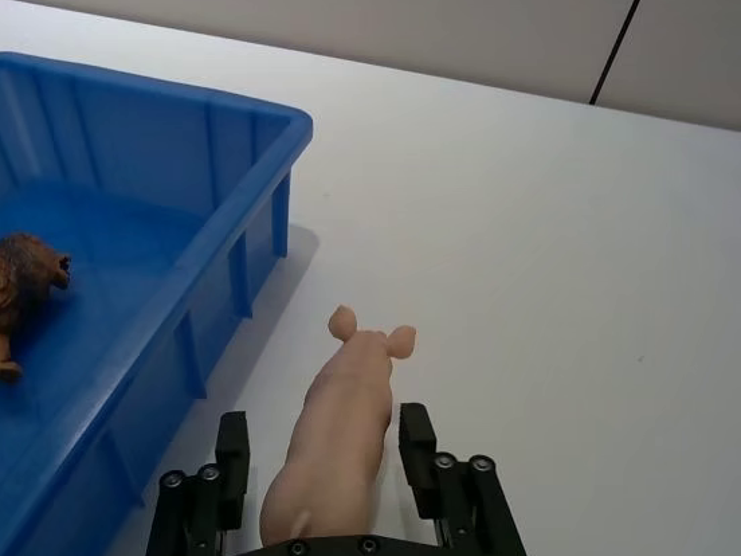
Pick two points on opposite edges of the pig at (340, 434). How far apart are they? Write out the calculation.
True size: about 2.7 cm
Edge pixels: (296, 423), (384, 445)
Size in the image = sqrt((384 - 296)^2 + (445 - 423)^2) = 91 px
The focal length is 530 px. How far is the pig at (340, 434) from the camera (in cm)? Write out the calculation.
Depth = focal length * true size / size in the image = 530 * 2.7 / 91 = 15.7 cm
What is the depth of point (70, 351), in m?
0.23
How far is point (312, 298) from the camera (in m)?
0.26
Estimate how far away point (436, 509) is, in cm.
14.6
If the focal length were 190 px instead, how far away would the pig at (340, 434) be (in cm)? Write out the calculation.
Depth = focal length * true size / size in the image = 190 * 2.7 / 91 = 5.6 cm
